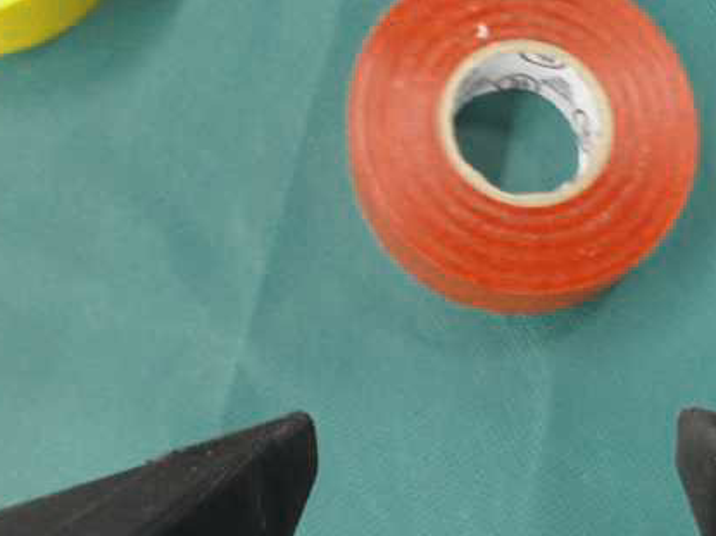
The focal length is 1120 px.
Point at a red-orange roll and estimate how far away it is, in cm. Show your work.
Position in the image: (559, 35)
Edge pixels: (351, 142), (697, 142)
Span in pixels = 697 - 351 = 346 px
Real span ≈ 7.3 cm
Depth = focal length * real span / span in pixels = 1120 * 7.3 / 346 = 23.6 cm
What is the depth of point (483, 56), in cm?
23.5
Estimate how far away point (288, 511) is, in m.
0.14
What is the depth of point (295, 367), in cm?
23.7
